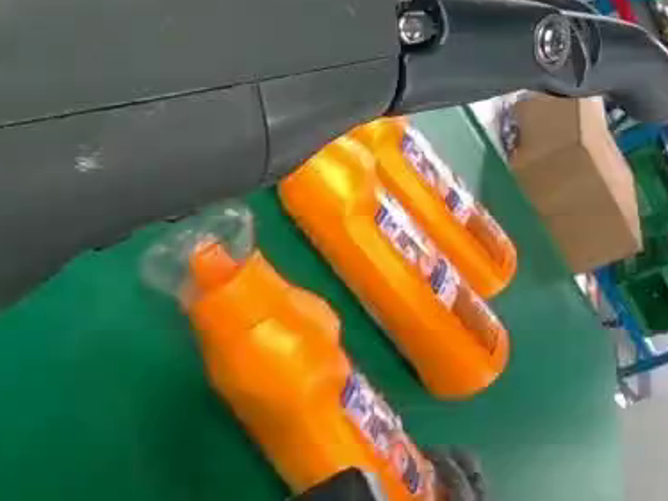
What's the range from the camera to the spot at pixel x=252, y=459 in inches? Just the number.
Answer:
18.3
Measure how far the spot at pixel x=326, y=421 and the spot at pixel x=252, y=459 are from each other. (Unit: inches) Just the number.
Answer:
2.9
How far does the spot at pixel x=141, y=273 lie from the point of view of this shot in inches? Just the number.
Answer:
17.8
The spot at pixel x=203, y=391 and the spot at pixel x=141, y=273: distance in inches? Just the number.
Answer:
2.9
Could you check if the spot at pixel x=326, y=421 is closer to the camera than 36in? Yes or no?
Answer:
yes
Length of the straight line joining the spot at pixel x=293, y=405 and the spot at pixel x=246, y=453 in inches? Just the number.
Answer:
2.8
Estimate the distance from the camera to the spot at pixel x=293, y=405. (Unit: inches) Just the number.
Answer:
16.2
